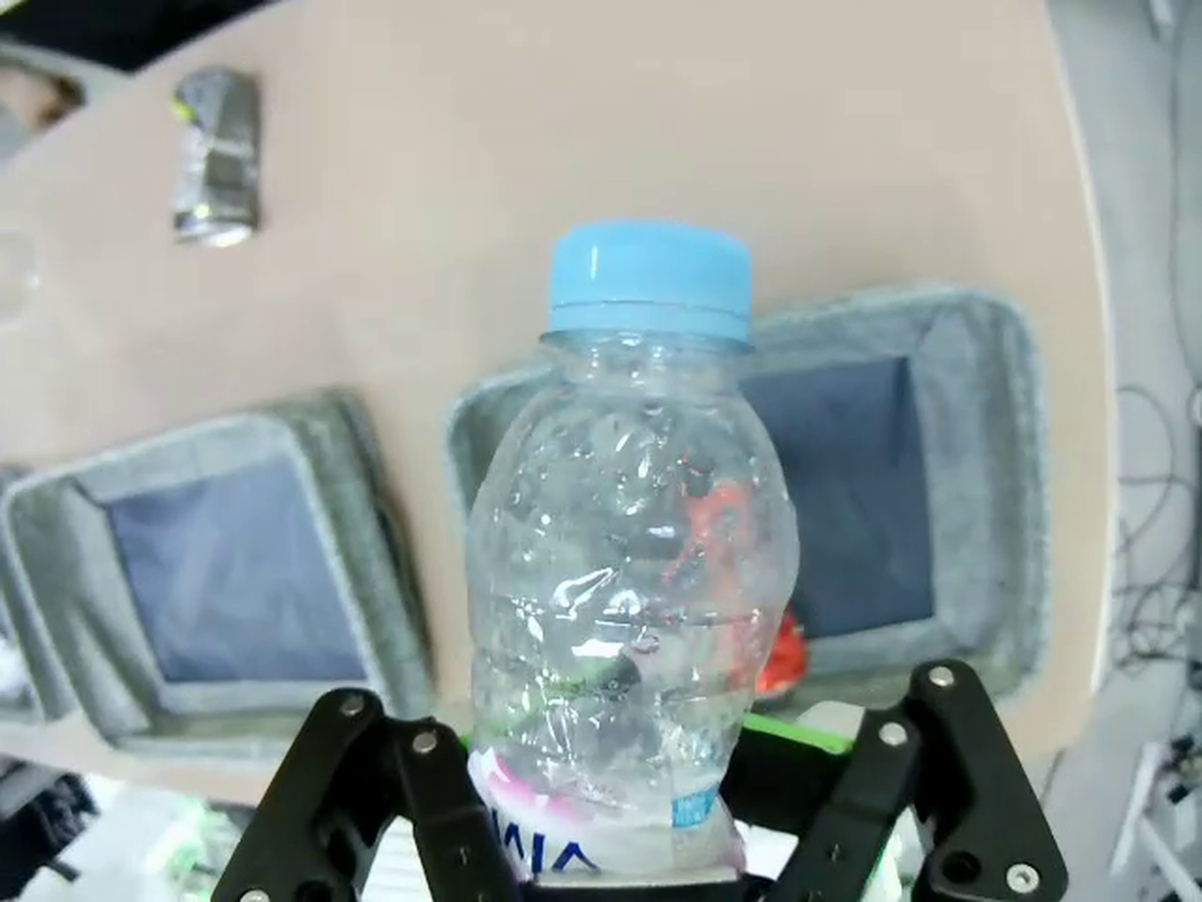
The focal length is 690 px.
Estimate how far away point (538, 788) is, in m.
0.086
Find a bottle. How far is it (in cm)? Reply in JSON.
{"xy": [630, 566], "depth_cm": 8.5}
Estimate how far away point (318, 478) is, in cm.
33.5
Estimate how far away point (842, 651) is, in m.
0.388
